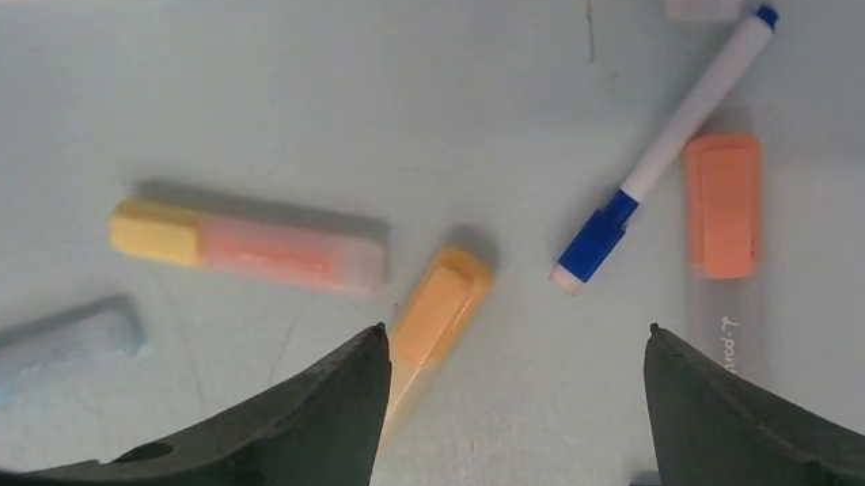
### Does nudging the yellow highlighter at (455,285) on its right side, as the camera sees it, move it farther or closer, relative to the pink highlighter at (323,259)?
Closer.

### For a person standing opposite the camera and facing it, which side of the orange highlighter at (723,156) is the yellow highlighter at (455,285) on from their point of view, right or left?
Right.

### Pushing the pink highlighter at (323,259) away from the orange highlighter at (723,156): left or right, camera view?
Left.

